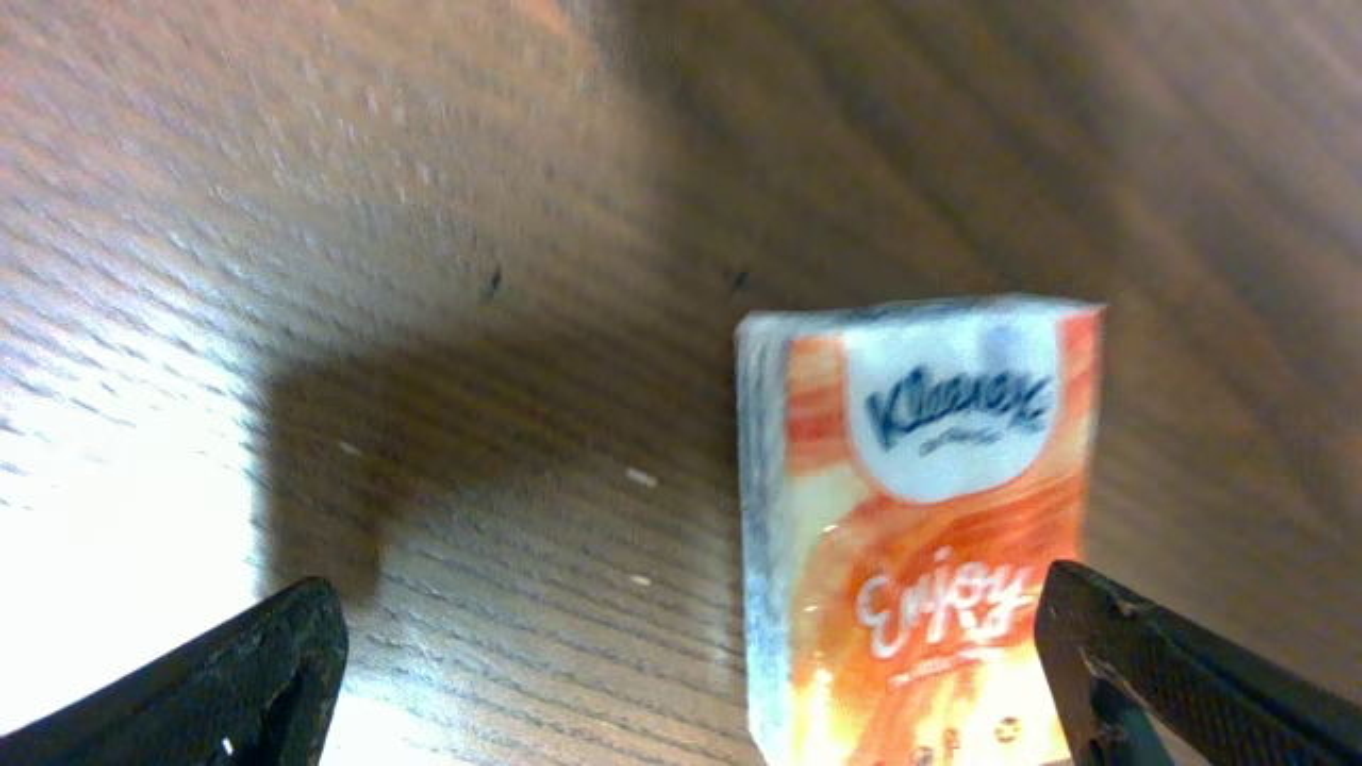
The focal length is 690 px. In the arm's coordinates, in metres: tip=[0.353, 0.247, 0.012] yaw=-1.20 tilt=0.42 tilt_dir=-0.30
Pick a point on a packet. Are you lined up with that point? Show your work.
Packet: pixel (920, 403)
Where the gripper would land: (641, 577)
Offset right in the picture ≈ 0.032 m
Offset up in the picture ≈ 0.033 m
Picture right, in the arm's axes = (cos(yaw), sin(yaw)) = (cos(-1.20), sin(-1.20)) = (0.362, -0.932)
Picture up, in the arm's axes = (-sin(yaw), cos(yaw)) = (0.932, 0.362)
Move = offset right × picture right + offset up × picture up = 0.032 × (0.362, -0.932) + 0.033 × (0.932, 0.362) = (0.042, -0.018) m
Target = tip + move = (0.353, 0.247) + (0.042, -0.018) = (0.395, 0.229) m
Length of the move = √(0.042² + (-0.018)²) = 0.046 m
Lined up (within 0.02 m)? 0.046 ≥ 0.02, so no
